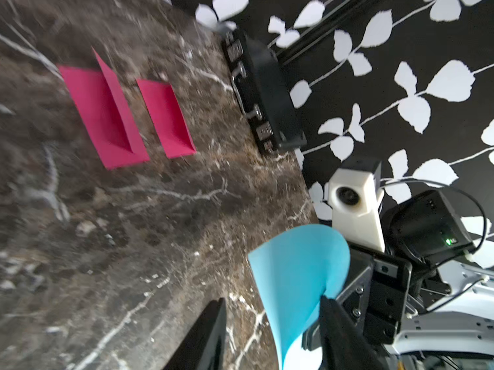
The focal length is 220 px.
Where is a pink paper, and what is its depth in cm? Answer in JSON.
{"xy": [160, 98], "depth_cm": 34.6}
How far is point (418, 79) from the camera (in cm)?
63.3
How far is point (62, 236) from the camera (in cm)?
20.5
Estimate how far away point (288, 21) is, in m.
0.658
